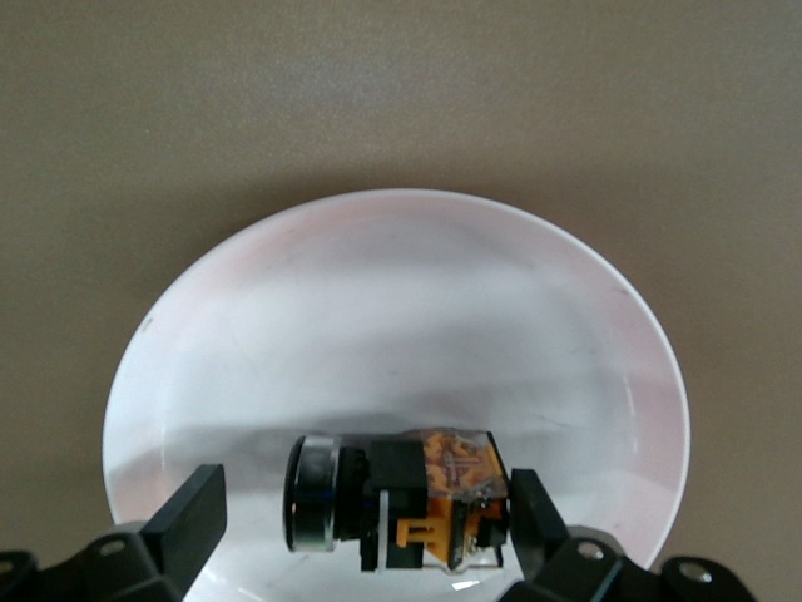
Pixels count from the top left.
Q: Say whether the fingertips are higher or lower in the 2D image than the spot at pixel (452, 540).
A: higher
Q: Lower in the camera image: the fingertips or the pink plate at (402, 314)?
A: the fingertips
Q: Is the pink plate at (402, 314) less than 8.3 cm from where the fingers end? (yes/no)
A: yes
